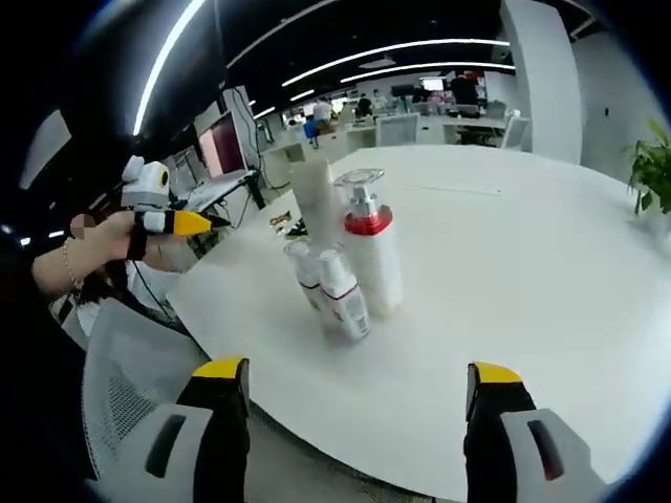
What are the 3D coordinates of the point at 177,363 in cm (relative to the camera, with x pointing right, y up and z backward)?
(-24.2, -14.4, -21.8)

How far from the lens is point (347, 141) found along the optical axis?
240.3cm

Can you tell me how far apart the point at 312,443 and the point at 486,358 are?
0.195 metres

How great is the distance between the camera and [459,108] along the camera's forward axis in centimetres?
251.9

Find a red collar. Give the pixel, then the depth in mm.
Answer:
(369, 222), 187 mm

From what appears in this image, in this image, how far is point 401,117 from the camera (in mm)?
1551

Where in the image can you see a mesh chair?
(121, 383)

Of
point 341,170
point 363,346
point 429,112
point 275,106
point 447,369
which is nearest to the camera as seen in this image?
point 447,369

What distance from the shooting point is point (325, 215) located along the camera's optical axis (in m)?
0.206

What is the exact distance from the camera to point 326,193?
0.191 metres

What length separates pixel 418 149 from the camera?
35.78 inches

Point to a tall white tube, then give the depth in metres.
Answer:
(315,194), 0.197 metres

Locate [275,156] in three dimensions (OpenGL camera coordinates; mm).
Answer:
(-1284, 1819, -3382)

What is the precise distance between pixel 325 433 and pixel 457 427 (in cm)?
12.4

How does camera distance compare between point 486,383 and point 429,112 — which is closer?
point 486,383

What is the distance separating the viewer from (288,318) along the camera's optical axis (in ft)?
0.977

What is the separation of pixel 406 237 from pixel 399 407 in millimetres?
282

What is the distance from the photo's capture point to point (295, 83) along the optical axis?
4233mm

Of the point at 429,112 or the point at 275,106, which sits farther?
the point at 275,106

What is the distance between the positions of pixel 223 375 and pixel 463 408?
0.653 ft
